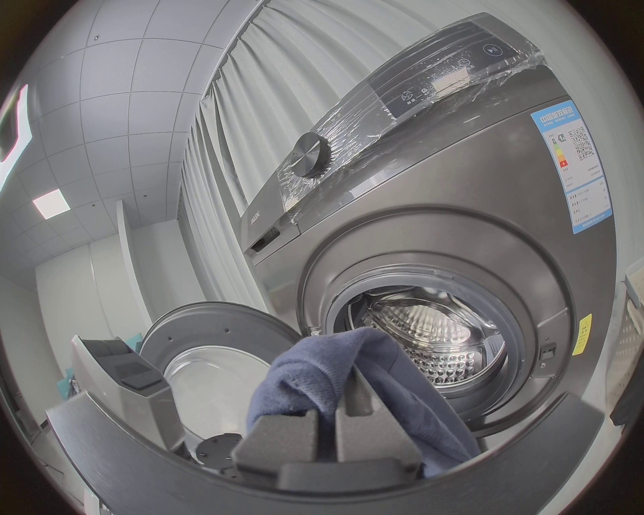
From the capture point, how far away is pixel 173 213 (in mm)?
3468

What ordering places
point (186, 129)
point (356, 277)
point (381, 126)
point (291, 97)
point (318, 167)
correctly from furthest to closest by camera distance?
1. point (186, 129)
2. point (291, 97)
3. point (356, 277)
4. point (318, 167)
5. point (381, 126)

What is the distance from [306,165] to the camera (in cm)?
20.0

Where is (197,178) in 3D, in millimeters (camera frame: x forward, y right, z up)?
(1609, -1418, 889)

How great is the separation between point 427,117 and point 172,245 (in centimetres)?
483.3

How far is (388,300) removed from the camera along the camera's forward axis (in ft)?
1.819

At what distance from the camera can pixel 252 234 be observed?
0.352 meters

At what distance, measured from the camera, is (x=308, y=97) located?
0.711 m

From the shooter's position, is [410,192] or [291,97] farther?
[291,97]

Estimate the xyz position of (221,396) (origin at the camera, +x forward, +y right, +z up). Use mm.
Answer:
(246, -192, -265)

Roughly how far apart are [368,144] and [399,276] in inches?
5.83

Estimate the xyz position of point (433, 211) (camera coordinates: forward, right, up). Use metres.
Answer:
(0.150, 0.109, 0.045)

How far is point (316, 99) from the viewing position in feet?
2.242

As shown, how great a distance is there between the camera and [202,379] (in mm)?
252

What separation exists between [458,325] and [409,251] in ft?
1.326

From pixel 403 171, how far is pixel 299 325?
34.0cm

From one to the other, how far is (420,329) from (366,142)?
0.545 m

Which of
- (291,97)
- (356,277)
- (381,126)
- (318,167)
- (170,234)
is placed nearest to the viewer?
(381,126)

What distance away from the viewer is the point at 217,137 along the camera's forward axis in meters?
1.231

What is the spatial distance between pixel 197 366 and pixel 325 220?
362 mm

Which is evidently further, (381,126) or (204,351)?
(204,351)

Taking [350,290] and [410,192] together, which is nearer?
[410,192]

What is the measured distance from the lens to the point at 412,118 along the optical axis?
122 mm
